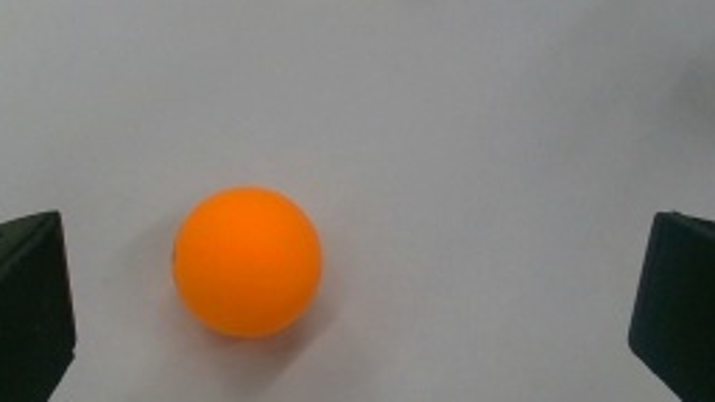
**Question:** What's the minimum gripper opening that fits around the orange ball at (x=249, y=261)? Give it in cm. No need to be exact.
**Answer:** 4

